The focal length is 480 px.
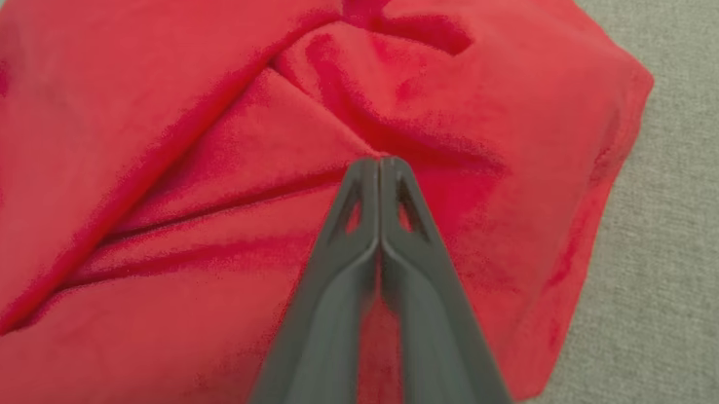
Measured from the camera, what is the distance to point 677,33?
21.0cm

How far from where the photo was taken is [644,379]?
0.14 metres

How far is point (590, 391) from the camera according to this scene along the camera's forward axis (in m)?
0.13

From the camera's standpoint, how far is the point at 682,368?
13.5 cm

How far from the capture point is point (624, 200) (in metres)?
0.16

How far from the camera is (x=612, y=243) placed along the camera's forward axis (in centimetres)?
15.5

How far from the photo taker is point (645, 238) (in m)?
0.15

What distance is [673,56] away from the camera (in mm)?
201

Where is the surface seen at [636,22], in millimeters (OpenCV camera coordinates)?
(131, -84, 215)

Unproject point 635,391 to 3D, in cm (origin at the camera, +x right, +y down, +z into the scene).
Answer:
(7.5, 5.1, 13.3)

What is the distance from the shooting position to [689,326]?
0.460ft

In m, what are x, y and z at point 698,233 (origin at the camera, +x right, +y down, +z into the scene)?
(0.110, 0.010, 0.155)
